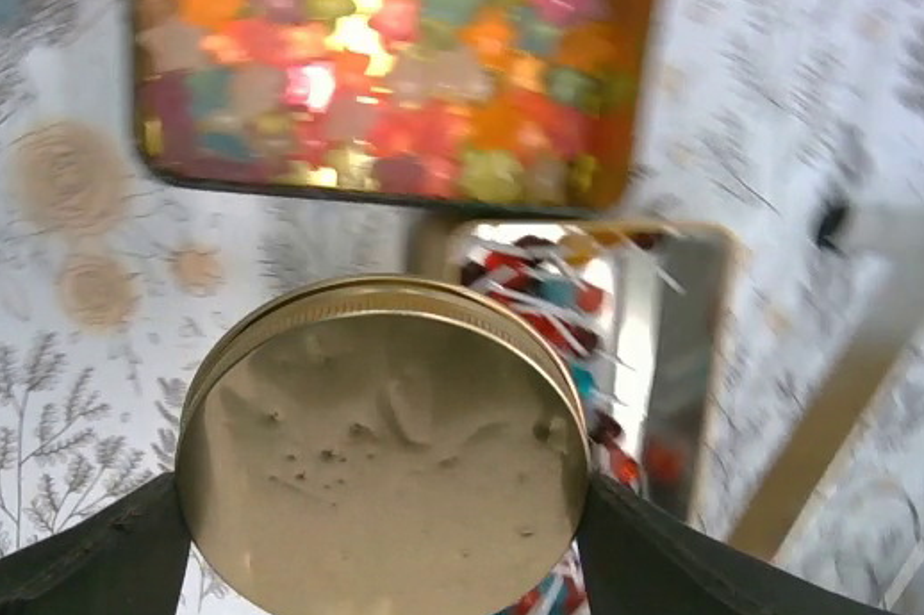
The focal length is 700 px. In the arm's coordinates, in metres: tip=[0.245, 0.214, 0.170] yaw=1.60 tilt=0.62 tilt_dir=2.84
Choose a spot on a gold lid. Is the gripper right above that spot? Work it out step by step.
Gold lid: at (382, 467)
Going straight down, the gripper lands at: (386, 490)
Error right in the image ≈ -0.004 m
Error up in the image ≈ 0.010 m
Image right, in the arm's axes = (cos(yaw), sin(yaw)) = (cos(1.60), sin(1.60)) = (-0.029, 1.000)
Image up, in the arm's axes = (-sin(yaw), cos(yaw)) = (-1.000, -0.029)
Move = error right * image right + error up * image up = -0.004 * (-0.029, 1.000) + 0.010 * (-1.000, -0.029) = (-0.010, -0.004) m
Goal = tip + move = (0.245, 0.214) + (-0.010, -0.004) = (0.235, 0.210) m
Distance to move = sqrt((-0.010)^2 + (-0.004)^2) = 0.011 m
Lined up (within 0.02 m)? 0.011 < 0.02, so yes
